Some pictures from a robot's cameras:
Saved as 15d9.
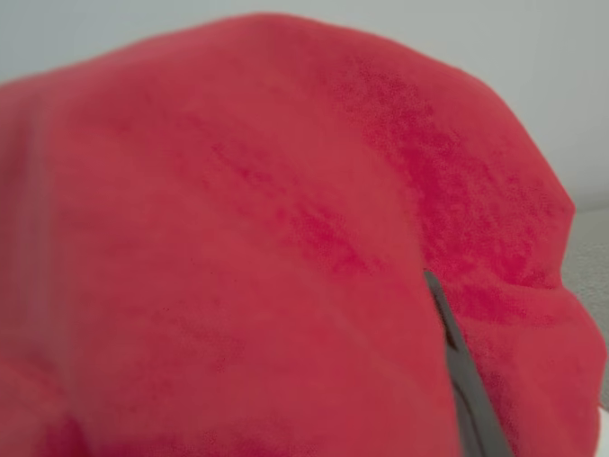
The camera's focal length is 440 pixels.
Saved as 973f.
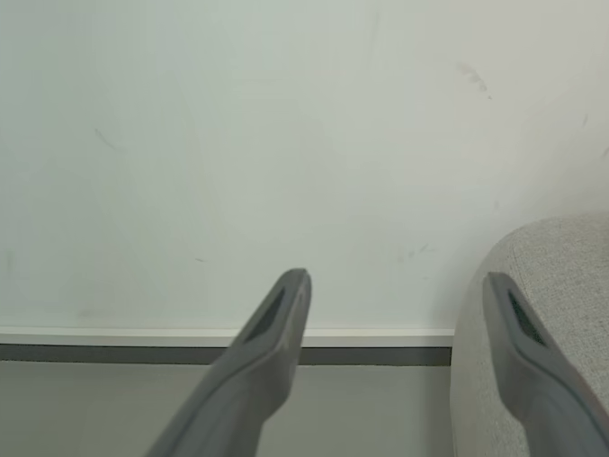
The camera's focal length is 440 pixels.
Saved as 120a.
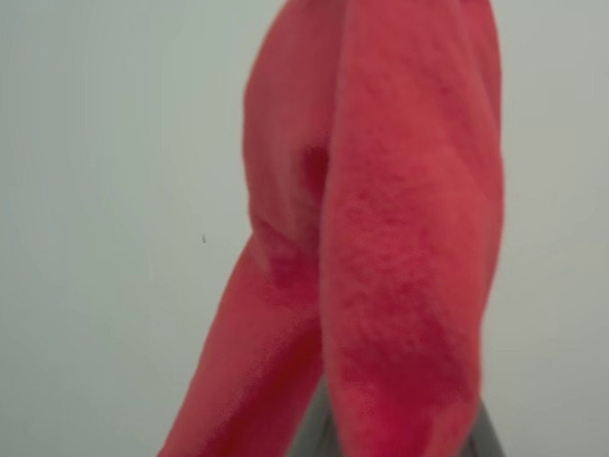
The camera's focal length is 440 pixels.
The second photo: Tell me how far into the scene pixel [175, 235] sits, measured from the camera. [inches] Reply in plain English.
The depth is 24.5 inches.

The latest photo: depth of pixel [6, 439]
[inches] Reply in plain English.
Looks like 19.5 inches.

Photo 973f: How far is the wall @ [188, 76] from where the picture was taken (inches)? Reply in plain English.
It's 20.3 inches away.

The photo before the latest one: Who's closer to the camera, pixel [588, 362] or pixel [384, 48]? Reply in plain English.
Pixel [588, 362].

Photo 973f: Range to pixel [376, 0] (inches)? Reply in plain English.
About 17.2 inches from the camera.

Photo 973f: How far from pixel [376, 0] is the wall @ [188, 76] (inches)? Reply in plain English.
About 8.5 inches.

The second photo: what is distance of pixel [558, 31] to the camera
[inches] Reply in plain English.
About 16.1 inches from the camera.

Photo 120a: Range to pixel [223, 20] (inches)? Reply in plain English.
It's about 16.3 inches away.

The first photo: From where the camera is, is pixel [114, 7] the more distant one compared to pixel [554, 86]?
Nope.

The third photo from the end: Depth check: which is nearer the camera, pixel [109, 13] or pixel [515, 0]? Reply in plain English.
Pixel [109, 13] is closer.

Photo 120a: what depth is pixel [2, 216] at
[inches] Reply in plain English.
Looks like 18.1 inches.

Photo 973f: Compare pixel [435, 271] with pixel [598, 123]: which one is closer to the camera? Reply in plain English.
Going with pixel [598, 123].

